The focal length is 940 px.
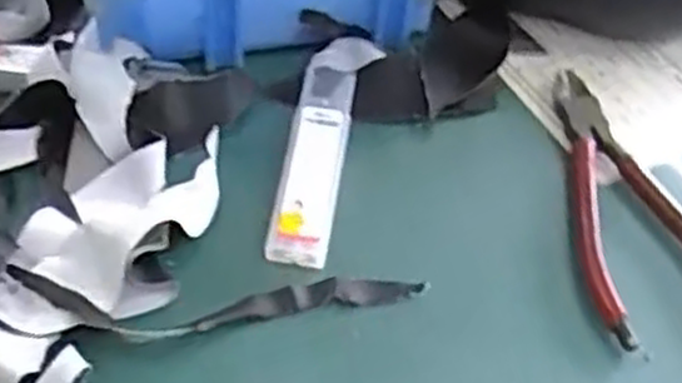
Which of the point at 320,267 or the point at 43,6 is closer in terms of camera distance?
the point at 320,267

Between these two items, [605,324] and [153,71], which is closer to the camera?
[605,324]

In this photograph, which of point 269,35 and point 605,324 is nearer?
point 605,324

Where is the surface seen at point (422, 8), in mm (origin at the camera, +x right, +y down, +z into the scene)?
(43, -97, 495)

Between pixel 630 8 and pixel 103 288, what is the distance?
0.309 meters

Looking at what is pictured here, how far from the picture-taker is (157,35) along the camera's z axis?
0.457 metres

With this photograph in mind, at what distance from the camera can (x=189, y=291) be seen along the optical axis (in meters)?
0.386

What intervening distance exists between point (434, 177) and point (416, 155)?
0.015 m

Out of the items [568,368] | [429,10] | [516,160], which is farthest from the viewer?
[429,10]

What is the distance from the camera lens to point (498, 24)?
1.674 feet

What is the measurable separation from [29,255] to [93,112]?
0.080 m

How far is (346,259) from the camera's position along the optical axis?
15.64 inches

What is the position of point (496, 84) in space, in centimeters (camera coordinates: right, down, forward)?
(7.9, -5.5, 48.1)

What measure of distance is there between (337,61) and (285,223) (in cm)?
11.2

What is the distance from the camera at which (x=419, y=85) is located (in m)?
0.464

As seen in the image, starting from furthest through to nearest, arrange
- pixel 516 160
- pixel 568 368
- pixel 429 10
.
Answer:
pixel 429 10 → pixel 516 160 → pixel 568 368

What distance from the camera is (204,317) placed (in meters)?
0.376

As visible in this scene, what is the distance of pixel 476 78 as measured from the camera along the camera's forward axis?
18.88 inches

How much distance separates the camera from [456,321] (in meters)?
0.388

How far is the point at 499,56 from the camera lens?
0.494 metres

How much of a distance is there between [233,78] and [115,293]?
0.133 m

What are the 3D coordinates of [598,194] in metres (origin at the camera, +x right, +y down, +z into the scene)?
(0.118, 0.001, 0.437)

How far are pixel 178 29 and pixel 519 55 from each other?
0.584ft
